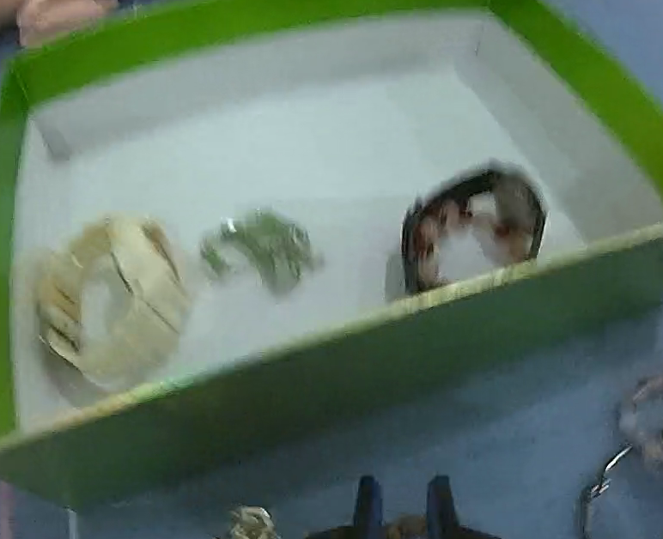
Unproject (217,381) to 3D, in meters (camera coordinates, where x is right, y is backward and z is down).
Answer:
(-0.028, -0.125, 0.026)

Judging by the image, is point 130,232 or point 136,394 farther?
point 130,232

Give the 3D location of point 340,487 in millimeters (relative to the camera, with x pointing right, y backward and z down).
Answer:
(2, -173, 75)

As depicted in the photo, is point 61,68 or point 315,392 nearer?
point 315,392

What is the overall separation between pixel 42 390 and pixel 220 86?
0.184m

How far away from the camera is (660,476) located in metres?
0.168

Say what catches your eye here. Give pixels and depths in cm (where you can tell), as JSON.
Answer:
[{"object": "green box", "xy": [314, 379], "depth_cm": 14.4}, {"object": "dark bangle", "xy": [473, 229]}, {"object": "cream bracelet", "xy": [112, 302]}, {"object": "silver ring", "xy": [649, 529]}]

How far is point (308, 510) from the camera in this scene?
0.551 ft

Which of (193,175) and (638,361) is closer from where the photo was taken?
(638,361)

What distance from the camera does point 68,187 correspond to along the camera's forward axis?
10.27 inches

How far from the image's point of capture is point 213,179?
0.846ft

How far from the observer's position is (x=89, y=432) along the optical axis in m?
0.121

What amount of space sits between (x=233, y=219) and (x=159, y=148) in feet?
0.240

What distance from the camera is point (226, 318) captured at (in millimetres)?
212

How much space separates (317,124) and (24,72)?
0.530 ft

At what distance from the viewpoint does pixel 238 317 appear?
0.695 ft

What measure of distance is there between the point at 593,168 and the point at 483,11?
0.410 feet

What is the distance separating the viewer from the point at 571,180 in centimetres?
25.6
